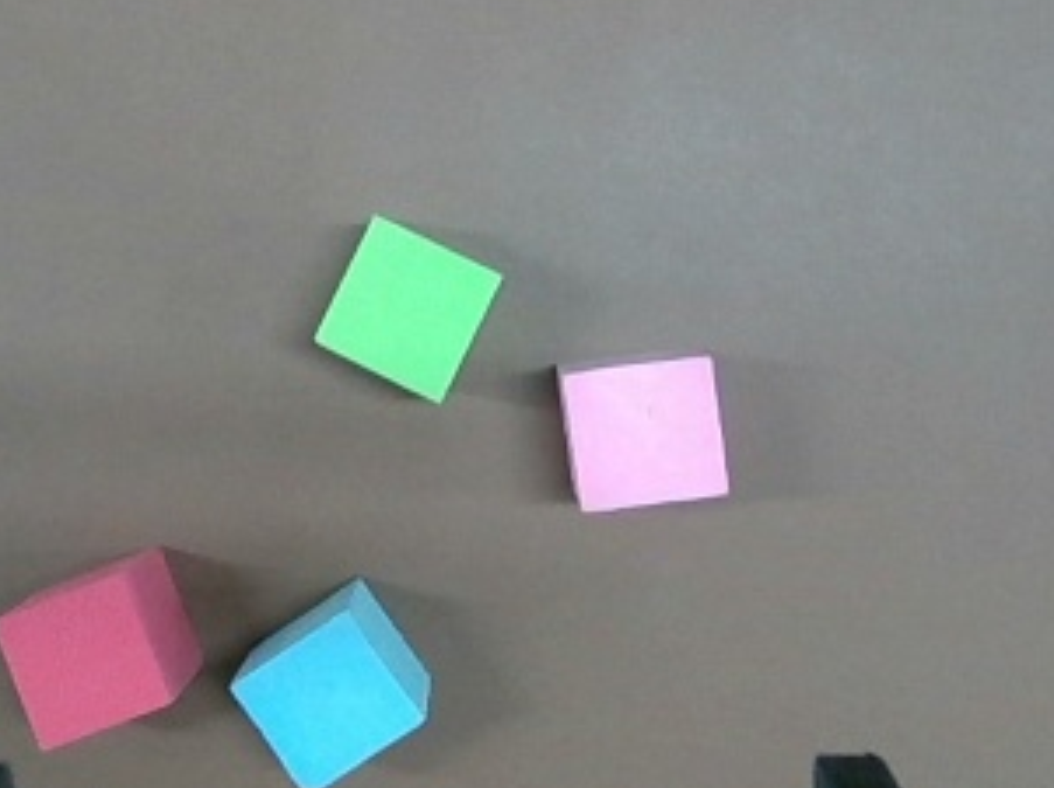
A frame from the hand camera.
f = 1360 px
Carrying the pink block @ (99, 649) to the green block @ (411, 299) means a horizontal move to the right in the frame.
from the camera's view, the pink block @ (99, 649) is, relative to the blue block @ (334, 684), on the left.
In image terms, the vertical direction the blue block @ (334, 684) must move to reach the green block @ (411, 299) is up.
